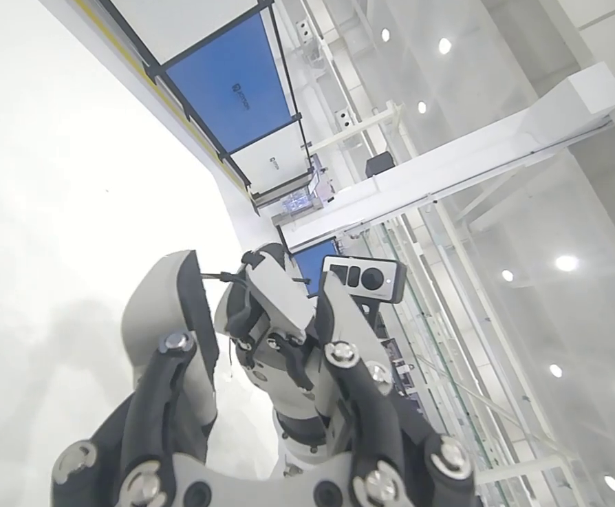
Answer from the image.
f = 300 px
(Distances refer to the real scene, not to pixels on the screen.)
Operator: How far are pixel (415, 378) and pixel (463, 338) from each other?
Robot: 0.96 m
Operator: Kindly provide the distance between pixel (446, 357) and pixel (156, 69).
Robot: 5.29 m
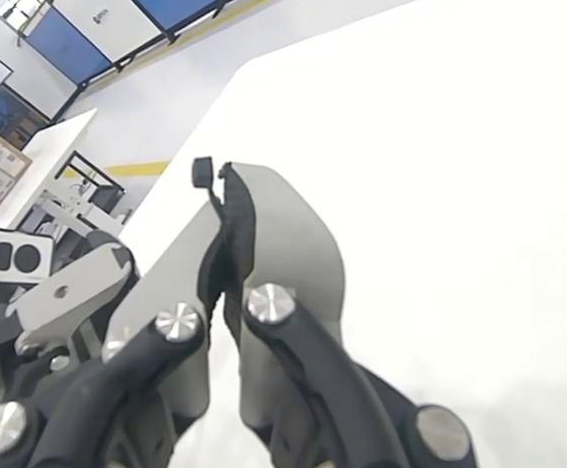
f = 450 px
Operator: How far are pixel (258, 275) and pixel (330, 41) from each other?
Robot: 0.51 m
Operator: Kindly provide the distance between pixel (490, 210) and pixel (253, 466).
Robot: 0.22 m
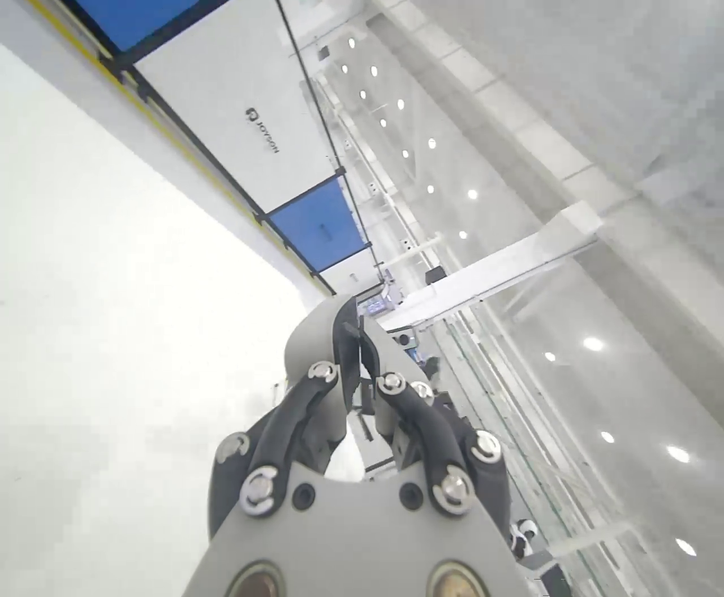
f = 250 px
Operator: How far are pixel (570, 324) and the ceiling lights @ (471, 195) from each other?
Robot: 2.33 m
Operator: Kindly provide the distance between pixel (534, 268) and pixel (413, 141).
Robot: 3.32 m
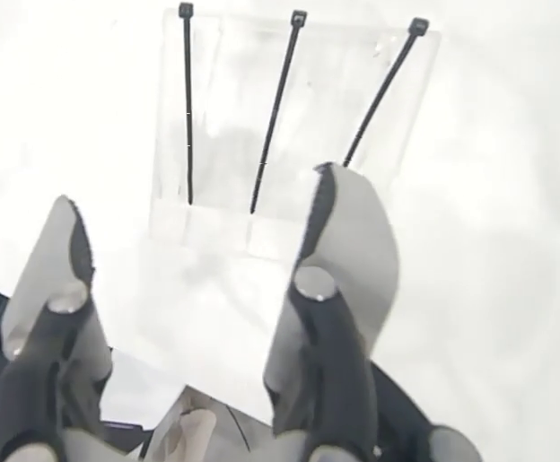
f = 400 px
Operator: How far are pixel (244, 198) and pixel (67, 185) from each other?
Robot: 0.10 m
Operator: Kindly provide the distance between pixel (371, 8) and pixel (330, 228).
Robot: 0.12 m
